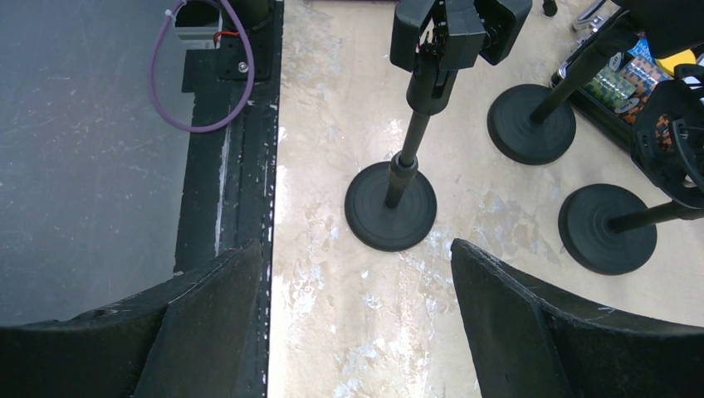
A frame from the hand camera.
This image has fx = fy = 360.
The depth of pixel (388,75) is 487 millimetres.
Pixel (98,130) and pixel (388,75) are 385 millimetres apart.
Looking through the camera, pixel (496,35) is about 143 millimetres away.
